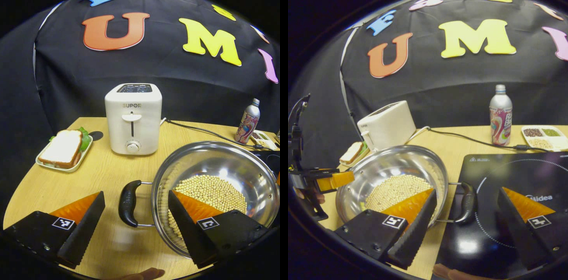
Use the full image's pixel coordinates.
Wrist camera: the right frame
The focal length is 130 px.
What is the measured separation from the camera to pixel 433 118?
0.664m

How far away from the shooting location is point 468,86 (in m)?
0.513

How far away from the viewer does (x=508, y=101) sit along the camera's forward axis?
0.865ft

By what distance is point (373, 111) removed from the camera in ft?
2.337

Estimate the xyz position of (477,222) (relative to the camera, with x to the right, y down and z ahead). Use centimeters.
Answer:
(5.9, 13.4, 13.0)

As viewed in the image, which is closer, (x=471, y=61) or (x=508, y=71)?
(x=508, y=71)

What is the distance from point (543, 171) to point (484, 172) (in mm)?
122

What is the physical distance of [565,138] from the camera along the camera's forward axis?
0.217 metres

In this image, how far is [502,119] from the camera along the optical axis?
0.285 meters

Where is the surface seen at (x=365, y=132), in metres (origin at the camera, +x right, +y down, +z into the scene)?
(-0.223, -0.031, 0.392)

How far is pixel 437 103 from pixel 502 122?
0.390 metres

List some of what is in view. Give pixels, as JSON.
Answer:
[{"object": "cooktop", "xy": [527, 194]}]

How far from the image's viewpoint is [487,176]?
0.202 metres

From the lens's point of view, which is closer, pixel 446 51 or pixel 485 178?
pixel 485 178

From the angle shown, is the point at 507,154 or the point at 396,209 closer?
the point at 396,209

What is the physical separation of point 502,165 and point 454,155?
0.534 ft

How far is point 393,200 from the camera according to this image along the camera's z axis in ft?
0.783

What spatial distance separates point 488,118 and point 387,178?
1.741 feet
